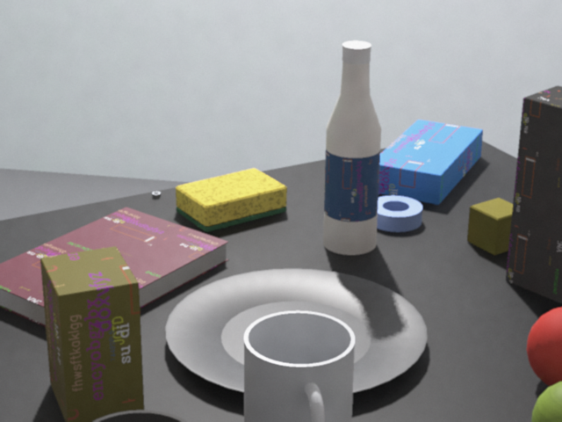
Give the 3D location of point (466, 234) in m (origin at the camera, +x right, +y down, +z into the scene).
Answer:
(0.215, 0.027, 1.351)

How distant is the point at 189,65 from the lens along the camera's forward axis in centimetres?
372.8

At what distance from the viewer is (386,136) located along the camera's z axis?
12.175 feet

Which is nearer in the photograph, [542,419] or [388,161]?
[542,419]

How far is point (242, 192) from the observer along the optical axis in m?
1.373

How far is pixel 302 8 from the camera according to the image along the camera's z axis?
11.786 ft

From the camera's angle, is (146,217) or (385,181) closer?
(146,217)

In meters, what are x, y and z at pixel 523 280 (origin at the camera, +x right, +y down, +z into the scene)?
(0.254, 0.073, 1.225)

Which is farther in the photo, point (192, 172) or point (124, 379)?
point (192, 172)

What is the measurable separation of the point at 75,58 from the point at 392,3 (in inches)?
40.97

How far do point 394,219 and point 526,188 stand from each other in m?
0.202

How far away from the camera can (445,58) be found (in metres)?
3.579

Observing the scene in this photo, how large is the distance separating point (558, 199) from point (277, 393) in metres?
0.414

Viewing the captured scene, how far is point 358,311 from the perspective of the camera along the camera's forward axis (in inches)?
45.87

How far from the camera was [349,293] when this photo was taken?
1.191 meters

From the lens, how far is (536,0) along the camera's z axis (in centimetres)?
346.4

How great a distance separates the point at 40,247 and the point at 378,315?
37.5cm
